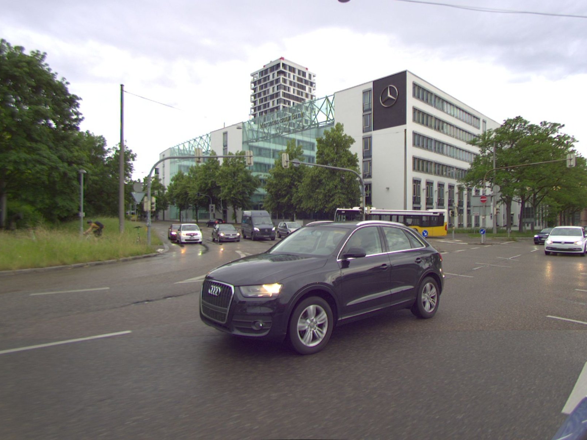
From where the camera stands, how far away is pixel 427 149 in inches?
2154

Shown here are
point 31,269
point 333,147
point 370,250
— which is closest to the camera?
point 370,250

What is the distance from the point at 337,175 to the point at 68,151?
1229 inches

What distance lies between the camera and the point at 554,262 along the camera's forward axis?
45.6 ft

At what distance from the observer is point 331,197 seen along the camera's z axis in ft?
153

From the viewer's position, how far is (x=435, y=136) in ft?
193

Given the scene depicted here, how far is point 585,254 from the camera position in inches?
671

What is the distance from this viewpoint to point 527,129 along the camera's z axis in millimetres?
46844

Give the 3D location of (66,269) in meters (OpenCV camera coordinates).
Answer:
(-7.99, 1.68, 13.15)

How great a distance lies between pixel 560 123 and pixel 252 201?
49940 mm

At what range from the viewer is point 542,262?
1381cm

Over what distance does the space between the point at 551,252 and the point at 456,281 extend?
12.3 m

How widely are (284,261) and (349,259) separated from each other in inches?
33.5

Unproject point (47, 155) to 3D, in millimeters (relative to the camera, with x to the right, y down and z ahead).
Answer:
(-15410, -3930, 23361)

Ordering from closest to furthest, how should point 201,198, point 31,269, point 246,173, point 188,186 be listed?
point 31,269
point 246,173
point 201,198
point 188,186

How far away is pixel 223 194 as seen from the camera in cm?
6662

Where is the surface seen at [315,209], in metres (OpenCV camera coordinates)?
(3.00, -1.41, 48.79)

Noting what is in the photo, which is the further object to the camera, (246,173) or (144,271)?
(246,173)

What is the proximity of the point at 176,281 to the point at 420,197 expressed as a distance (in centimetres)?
4890

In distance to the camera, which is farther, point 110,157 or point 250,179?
point 250,179

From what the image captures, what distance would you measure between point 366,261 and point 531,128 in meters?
51.4

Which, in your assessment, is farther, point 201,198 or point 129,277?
point 201,198

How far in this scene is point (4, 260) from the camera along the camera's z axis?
12.1 meters
